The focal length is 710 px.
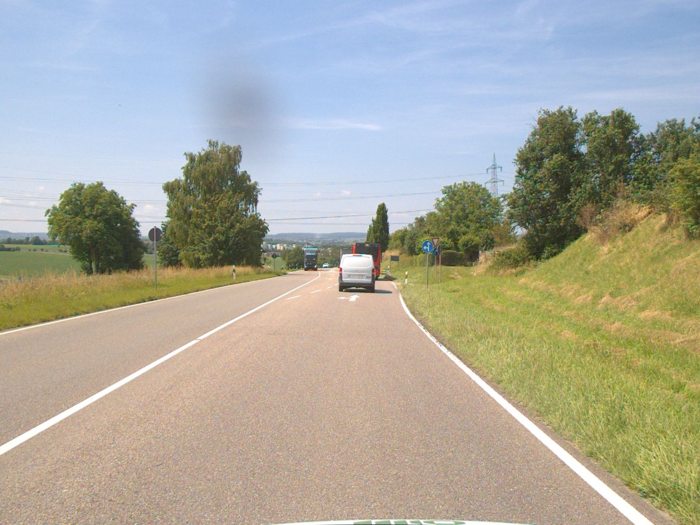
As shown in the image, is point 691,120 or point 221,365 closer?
point 221,365

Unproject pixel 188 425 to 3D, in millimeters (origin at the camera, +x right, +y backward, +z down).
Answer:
(-1487, -6576, 1432)

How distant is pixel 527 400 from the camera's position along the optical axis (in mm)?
7832

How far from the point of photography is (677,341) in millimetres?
12037

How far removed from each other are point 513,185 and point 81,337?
147 ft

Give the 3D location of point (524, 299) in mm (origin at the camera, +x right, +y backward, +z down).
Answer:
(6031, -24266, 1220)

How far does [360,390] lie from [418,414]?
1.47 metres

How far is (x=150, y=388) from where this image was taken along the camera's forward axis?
8.51 metres

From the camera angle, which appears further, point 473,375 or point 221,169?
point 221,169

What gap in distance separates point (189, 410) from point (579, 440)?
385 centimetres

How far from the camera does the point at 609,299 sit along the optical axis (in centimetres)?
1776

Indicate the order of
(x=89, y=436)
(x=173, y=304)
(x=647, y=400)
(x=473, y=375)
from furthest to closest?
1. (x=173, y=304)
2. (x=473, y=375)
3. (x=647, y=400)
4. (x=89, y=436)

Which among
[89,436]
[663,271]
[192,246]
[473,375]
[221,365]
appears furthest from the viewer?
[192,246]

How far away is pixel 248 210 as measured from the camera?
74772 millimetres

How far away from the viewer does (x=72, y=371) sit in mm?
9611

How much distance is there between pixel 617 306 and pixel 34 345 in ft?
41.1

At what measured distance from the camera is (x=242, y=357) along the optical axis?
1122cm

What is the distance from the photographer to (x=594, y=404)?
658 cm

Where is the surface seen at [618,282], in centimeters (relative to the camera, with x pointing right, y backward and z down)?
(718, -1866, 51)

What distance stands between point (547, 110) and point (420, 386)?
159ft

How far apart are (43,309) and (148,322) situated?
10.2ft

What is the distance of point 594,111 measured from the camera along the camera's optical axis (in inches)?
2102

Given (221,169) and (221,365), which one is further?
(221,169)
